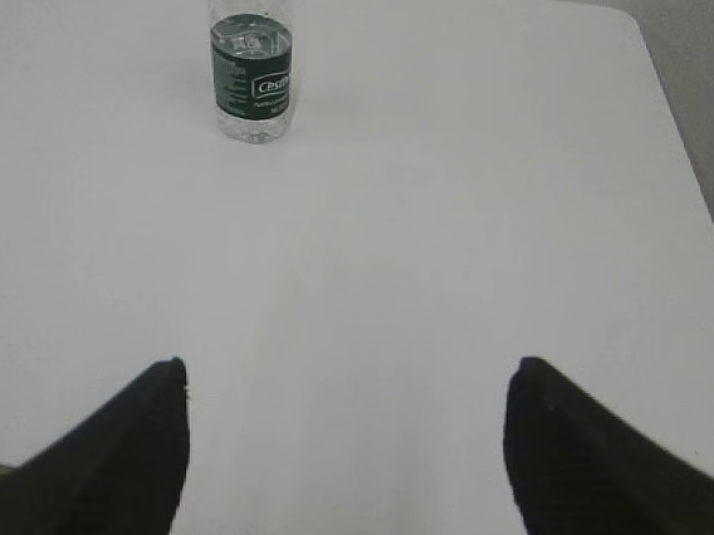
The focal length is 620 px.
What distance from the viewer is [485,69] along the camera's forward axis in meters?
0.58

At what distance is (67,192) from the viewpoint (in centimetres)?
43.9

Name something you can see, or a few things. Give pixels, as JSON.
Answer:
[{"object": "Yibao mineral water", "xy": [249, 72]}]

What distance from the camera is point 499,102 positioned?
555 millimetres

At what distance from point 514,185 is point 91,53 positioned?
1.259ft

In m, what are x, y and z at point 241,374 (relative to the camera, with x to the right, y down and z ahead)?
(-0.068, 0.063, 0.365)

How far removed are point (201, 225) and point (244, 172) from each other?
61mm

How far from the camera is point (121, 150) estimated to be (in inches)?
18.57

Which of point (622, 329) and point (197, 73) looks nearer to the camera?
point (622, 329)

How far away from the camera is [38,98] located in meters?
0.50

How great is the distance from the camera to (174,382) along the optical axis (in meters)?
0.11

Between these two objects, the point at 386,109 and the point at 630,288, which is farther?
the point at 386,109

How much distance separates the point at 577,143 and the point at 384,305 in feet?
0.81

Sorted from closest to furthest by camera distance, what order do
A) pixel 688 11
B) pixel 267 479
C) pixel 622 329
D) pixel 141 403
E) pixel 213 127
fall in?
pixel 141 403 < pixel 267 479 < pixel 622 329 < pixel 213 127 < pixel 688 11

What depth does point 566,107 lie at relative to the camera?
21.97 inches

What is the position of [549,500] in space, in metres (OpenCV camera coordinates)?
(0.031, 0.037, 0.101)

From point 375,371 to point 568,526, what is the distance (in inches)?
11.16

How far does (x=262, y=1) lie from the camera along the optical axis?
412 millimetres
